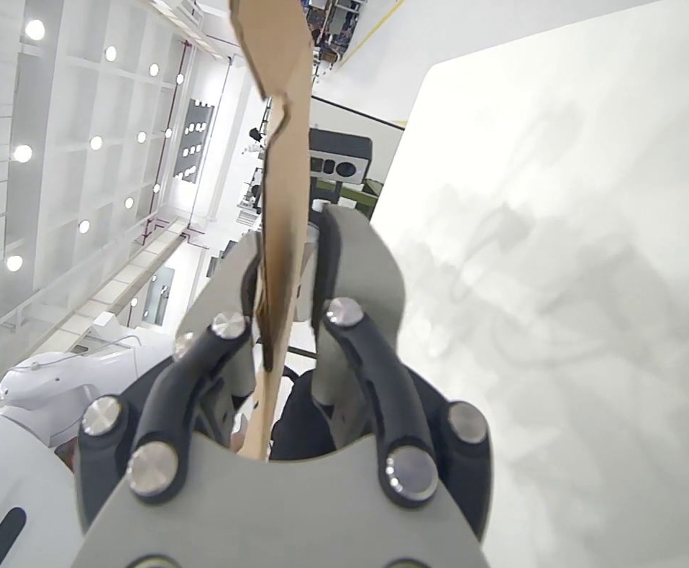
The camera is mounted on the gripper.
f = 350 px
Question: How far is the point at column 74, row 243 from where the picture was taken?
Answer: about 485.1 centimetres

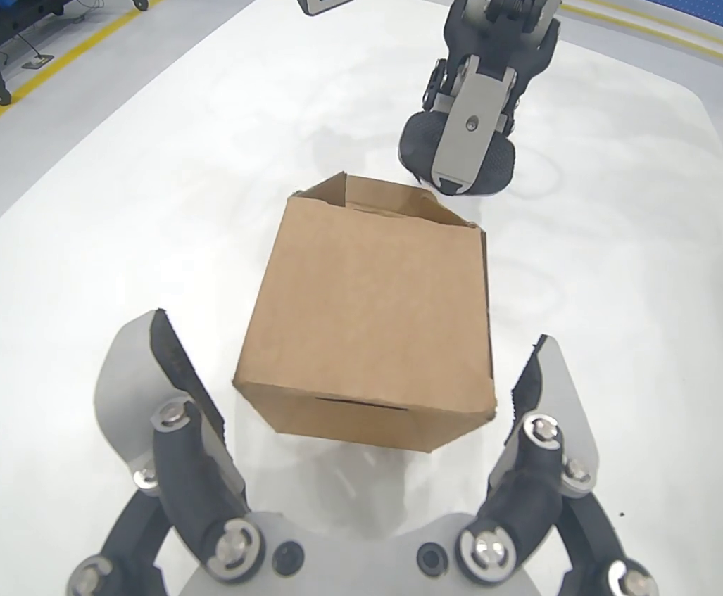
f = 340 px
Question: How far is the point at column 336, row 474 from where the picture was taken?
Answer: about 15.5 centimetres

